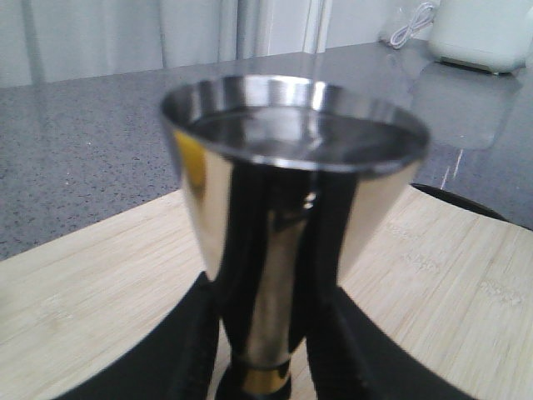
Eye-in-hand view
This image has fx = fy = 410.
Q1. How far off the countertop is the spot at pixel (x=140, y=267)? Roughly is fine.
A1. Its height is 19 mm.

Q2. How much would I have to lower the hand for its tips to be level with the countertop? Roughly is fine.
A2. The drop is 75 mm.

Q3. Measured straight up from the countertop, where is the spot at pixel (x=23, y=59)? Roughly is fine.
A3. It's 22 mm up.

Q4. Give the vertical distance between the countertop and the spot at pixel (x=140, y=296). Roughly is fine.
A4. Its height is 19 mm.

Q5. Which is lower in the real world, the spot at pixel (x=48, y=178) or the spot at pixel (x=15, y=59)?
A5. It's the spot at pixel (x=48, y=178).

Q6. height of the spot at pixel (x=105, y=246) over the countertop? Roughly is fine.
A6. Its height is 19 mm.

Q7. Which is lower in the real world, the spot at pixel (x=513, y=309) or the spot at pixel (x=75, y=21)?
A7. It's the spot at pixel (x=513, y=309).

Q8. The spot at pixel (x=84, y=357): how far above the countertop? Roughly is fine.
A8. It's 20 mm up.

